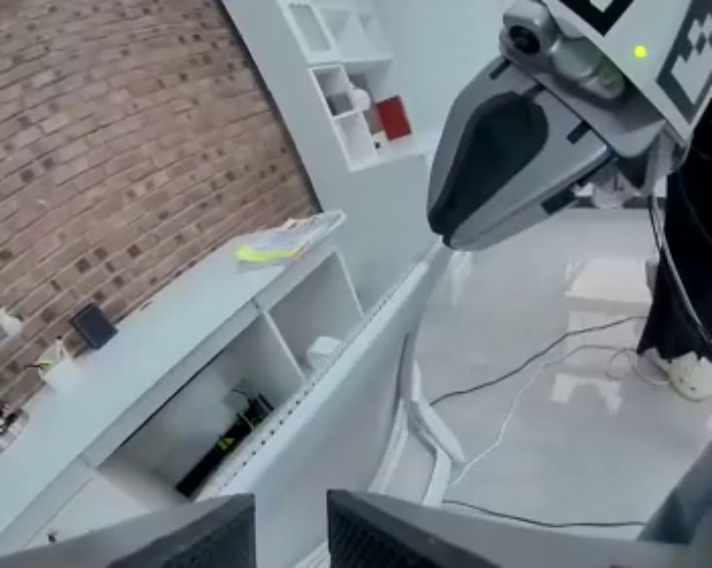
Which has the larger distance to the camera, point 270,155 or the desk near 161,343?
point 270,155
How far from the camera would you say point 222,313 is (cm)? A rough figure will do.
61 cm
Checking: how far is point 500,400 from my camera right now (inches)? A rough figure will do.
41 in
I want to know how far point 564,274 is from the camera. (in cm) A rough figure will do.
153 cm
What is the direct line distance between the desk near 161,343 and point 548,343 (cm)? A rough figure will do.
137 cm
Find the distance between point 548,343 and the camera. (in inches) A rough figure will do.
47 in
